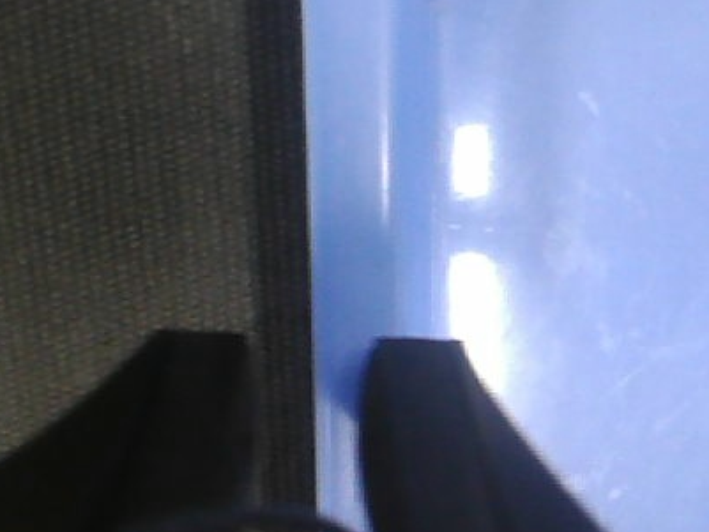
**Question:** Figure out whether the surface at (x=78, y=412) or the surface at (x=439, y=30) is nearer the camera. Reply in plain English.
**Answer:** Out of the surface at (x=439, y=30) and the surface at (x=78, y=412), closest to the camera is the surface at (x=78, y=412).

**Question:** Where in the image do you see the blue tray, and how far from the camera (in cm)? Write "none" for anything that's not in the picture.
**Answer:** (x=635, y=177), 16 cm

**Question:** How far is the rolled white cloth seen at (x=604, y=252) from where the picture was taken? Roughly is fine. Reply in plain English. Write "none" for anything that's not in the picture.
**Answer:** none

